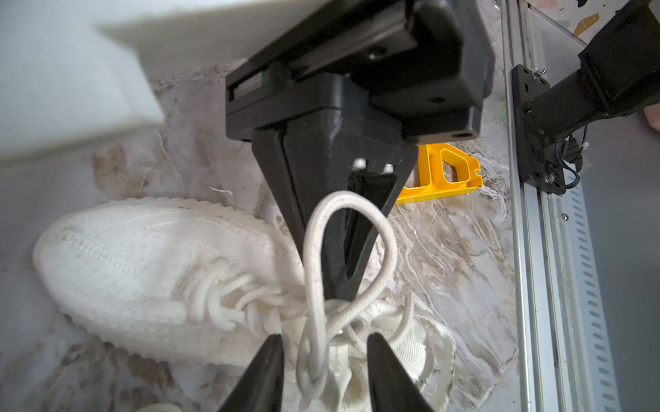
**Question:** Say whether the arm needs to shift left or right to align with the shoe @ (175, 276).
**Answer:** I'd say left.

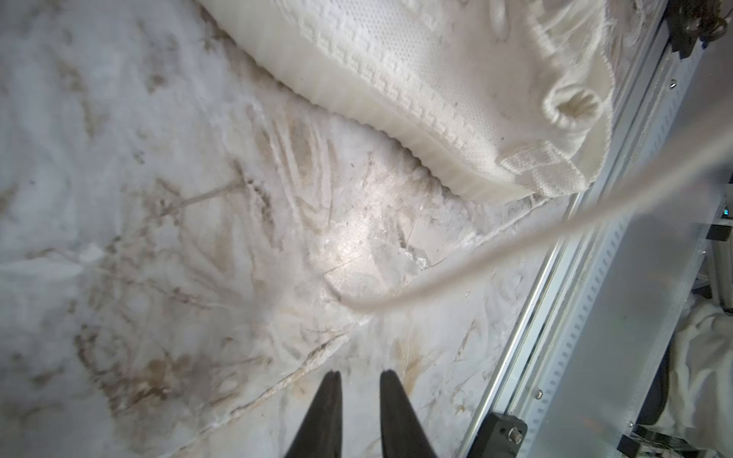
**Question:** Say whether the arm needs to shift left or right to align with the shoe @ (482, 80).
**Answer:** I'd say right.

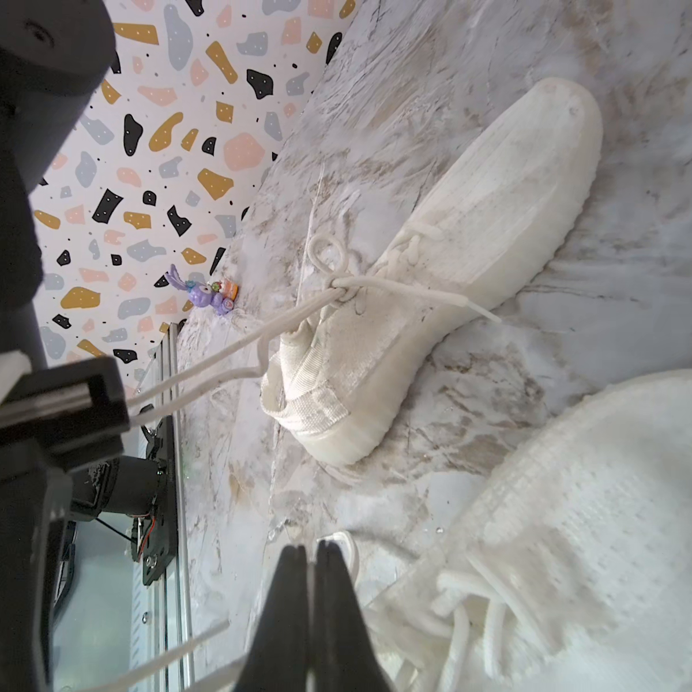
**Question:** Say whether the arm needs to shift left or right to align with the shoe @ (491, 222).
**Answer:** I'd say right.

